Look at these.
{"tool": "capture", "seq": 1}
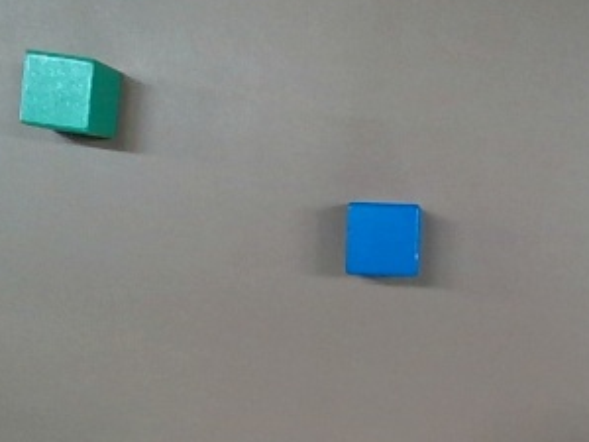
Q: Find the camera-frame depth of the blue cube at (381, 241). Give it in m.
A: ~0.527 m.
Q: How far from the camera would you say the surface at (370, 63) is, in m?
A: ~0.572 m.
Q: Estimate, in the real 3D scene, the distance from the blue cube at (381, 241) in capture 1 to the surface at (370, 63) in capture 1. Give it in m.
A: ~0.135 m.
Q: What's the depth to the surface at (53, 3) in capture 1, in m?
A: ~0.602 m.
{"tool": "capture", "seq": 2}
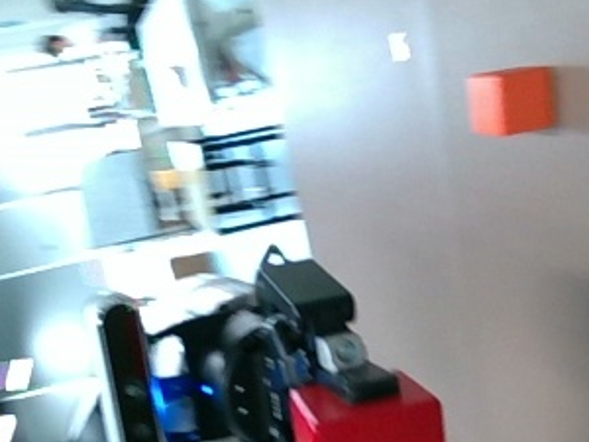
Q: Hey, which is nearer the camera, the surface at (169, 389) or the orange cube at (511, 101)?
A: The surface at (169, 389).
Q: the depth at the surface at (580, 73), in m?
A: ~0.586 m.
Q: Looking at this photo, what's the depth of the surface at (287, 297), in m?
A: ~0.325 m.
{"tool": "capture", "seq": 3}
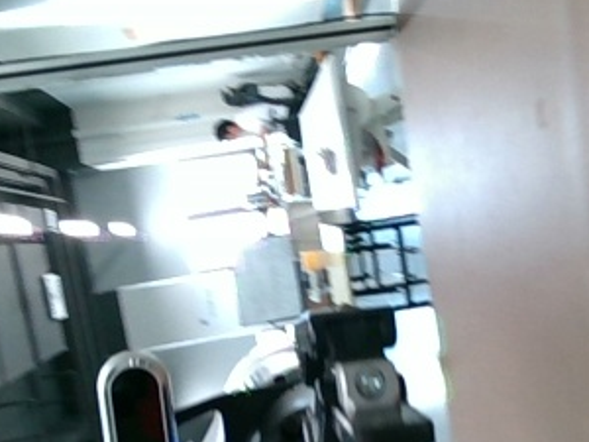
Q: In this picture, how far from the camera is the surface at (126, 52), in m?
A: ~1.482 m.
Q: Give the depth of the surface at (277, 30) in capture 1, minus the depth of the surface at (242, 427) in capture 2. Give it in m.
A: 0.195 m.
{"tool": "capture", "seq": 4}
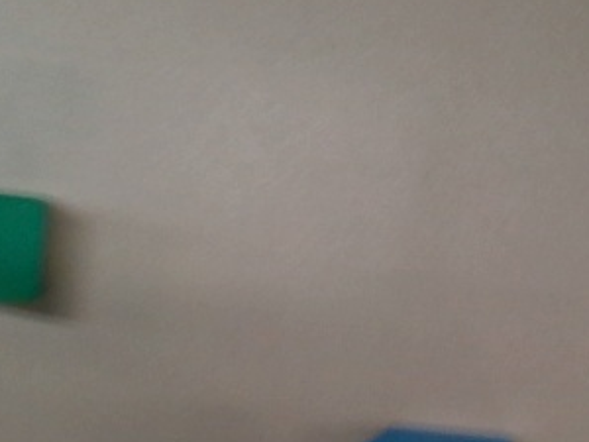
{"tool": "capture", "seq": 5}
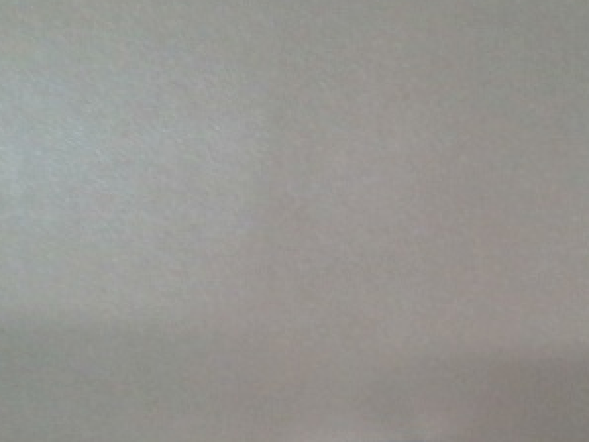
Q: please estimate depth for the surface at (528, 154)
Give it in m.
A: ~0.219 m.
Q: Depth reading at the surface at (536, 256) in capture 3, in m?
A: ~0.863 m.
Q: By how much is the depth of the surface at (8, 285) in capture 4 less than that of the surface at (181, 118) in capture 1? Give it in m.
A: 0.229 m.
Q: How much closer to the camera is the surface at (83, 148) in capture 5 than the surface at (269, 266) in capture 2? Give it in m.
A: 0.116 m.
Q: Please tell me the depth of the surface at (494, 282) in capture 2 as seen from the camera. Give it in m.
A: ~0.793 m.
